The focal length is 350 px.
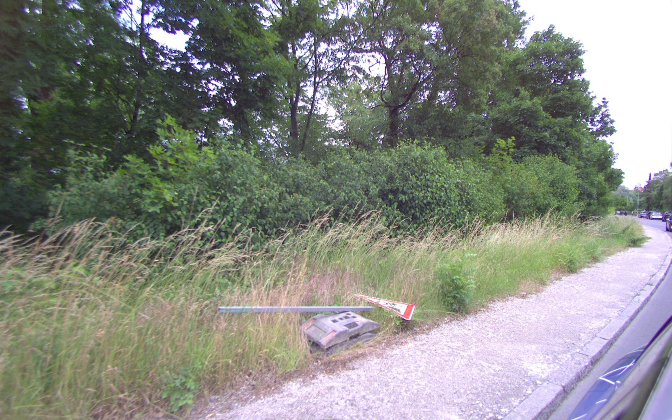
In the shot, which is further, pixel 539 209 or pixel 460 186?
pixel 539 209

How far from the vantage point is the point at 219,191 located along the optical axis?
4.43 m

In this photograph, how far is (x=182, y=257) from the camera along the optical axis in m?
4.18

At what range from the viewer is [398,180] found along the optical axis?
675cm

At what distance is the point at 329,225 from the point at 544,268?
15.1ft

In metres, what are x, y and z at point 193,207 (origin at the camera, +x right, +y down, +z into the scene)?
(-1.93, 0.02, 4.86)

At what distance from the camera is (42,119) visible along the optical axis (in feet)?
30.0

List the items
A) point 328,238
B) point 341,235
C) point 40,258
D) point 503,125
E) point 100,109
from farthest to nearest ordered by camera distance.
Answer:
point 503,125 → point 100,109 → point 328,238 → point 341,235 → point 40,258

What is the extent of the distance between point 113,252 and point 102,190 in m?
0.76

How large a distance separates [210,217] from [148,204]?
711 mm

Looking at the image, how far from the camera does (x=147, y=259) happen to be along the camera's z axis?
13.0 feet

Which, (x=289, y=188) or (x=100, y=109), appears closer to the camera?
(x=289, y=188)

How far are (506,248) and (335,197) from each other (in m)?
3.56

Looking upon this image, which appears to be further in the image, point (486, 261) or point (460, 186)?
point (460, 186)

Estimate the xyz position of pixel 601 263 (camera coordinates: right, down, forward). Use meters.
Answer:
(7.43, 1.51, 9.57)

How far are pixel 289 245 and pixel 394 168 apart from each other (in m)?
3.01

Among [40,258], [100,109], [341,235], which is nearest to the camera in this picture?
[40,258]

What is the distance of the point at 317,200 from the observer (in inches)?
239

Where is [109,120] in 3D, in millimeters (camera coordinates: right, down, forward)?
(-5231, -1923, 8166)

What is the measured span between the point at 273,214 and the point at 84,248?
2.32m

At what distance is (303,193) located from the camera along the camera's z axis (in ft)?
20.0

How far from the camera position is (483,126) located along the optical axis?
18.9 metres

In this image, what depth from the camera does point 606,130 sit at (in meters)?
37.8
